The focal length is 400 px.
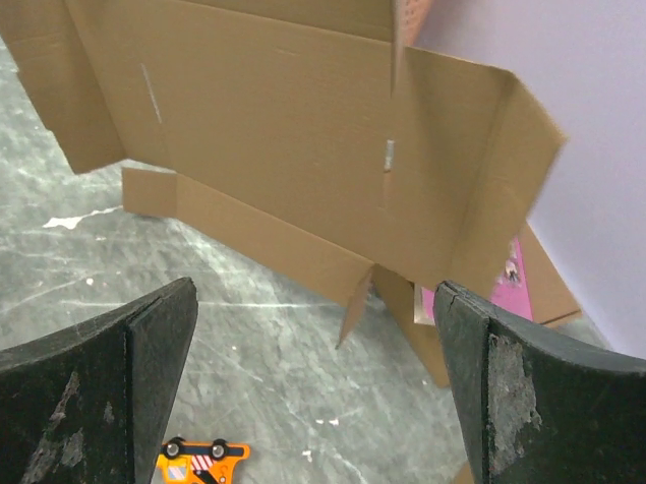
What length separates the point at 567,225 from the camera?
56.1 cm

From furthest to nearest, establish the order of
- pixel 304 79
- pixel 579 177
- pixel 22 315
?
pixel 579 177 → pixel 22 315 → pixel 304 79

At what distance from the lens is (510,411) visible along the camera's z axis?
0.086 metres

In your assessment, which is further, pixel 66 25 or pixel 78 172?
pixel 78 172

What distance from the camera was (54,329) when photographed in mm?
403

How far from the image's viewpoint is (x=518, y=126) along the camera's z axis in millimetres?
189

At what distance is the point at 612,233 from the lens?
19.86 inches

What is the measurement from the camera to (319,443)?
405 mm

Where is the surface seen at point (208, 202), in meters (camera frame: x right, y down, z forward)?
(-0.124, -0.042, 0.435)

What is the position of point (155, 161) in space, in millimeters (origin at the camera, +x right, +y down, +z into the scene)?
(-187, -90, 447)

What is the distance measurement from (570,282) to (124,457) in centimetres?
63.4

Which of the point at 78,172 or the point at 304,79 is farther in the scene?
the point at 78,172

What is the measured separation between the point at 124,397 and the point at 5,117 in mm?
574

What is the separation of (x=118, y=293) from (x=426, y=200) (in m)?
0.343

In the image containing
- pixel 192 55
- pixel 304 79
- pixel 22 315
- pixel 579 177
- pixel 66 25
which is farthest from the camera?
pixel 579 177

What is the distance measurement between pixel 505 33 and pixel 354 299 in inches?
18.58

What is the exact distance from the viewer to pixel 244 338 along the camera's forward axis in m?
0.439

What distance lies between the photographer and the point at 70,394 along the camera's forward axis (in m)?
0.079

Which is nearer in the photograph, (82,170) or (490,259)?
(490,259)

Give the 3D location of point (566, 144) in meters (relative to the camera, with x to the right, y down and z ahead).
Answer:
(0.328, -0.131, 0.528)

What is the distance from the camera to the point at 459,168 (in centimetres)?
24.2

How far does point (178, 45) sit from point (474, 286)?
293 millimetres

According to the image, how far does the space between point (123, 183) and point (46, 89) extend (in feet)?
0.367
